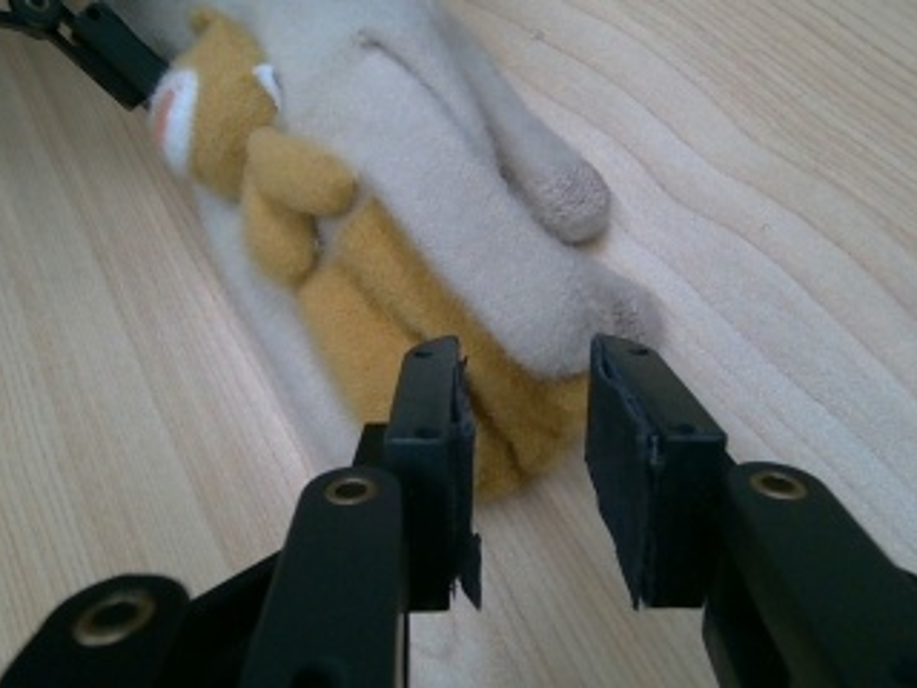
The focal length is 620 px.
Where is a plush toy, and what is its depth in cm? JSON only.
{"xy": [445, 259], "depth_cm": 13.5}
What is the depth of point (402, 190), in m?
0.137
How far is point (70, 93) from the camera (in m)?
0.216
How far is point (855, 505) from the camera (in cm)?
13.1
